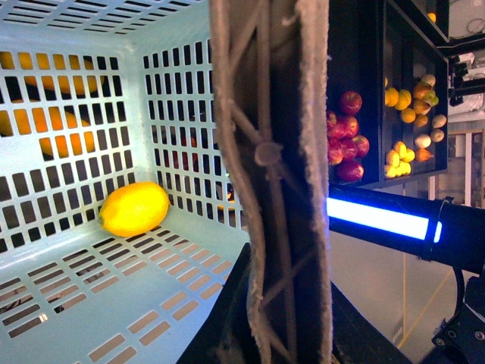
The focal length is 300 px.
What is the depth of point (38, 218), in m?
0.289
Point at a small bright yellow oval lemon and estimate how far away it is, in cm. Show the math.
Position in the image: (135, 208)
Endpoints: (99, 221), (167, 198)
Size in the image = √((167 - 99)² + (221 - 198)²) = 72 px
Actual size ≈ 7.6 cm
Distance from the camera = focal length · actual size / size in the image = 300 · 7.6 / 72 = 31.7 cm
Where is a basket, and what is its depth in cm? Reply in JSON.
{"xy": [114, 303], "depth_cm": 24.8}
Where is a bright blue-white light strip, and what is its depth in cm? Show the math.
Position in the image: (379, 220)
Endpoints: (374, 228), (378, 208)
Size in the image = √((378 - 374)² + (228 - 208)²) = 20 px
Actual size ≈ 2.0 cm
Distance from the camera = focal length · actual size / size in the image = 300 · 2.0 / 20 = 30.0 cm
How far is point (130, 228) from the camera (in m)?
0.325
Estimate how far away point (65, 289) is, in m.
0.261
